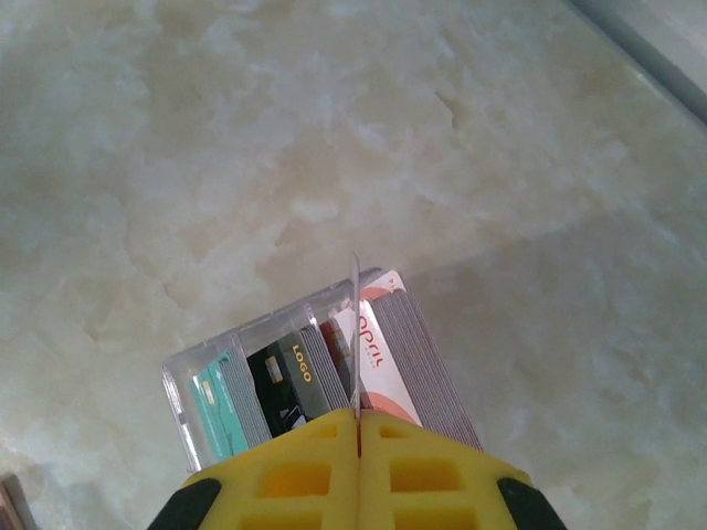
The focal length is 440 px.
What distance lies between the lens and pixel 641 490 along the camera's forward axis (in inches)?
8.76

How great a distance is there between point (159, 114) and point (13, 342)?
0.487 ft

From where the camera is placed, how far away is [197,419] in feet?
0.71

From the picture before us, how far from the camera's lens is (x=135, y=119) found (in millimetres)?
256

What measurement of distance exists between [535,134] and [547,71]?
4.7cm

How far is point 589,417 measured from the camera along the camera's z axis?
22.9 cm

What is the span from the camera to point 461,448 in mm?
73

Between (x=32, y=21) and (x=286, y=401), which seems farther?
(x=32, y=21)

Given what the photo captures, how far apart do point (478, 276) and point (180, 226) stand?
0.17 meters

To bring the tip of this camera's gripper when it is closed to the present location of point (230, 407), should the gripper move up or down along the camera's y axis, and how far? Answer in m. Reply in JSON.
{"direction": "down", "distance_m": 0.021}

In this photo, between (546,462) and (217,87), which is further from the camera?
(217,87)

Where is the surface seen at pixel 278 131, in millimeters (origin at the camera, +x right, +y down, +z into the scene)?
(-44, -82, 258)

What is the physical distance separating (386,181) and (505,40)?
128 millimetres

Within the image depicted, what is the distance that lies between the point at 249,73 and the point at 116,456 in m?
0.23

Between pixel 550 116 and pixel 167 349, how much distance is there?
26.3 centimetres

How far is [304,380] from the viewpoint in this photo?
174mm

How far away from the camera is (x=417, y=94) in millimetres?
267

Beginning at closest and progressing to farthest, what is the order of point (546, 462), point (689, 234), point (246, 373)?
point (246, 373) → point (546, 462) → point (689, 234)

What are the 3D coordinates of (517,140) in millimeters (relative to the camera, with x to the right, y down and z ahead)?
(100, -79, 263)

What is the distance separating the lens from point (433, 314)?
23.8 centimetres

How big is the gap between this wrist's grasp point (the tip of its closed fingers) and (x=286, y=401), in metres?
0.10

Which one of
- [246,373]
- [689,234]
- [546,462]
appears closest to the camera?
[246,373]

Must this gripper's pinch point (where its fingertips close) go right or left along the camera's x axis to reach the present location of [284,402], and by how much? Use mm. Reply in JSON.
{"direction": "left", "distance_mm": 30}

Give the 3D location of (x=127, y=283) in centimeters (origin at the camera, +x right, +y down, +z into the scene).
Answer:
(-12.3, 0.7, 23.5)

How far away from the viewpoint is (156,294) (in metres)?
0.23

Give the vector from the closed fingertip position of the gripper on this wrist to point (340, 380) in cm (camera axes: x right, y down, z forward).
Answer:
(-0.6, 0.8, 7.8)

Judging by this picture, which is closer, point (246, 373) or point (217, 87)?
point (246, 373)
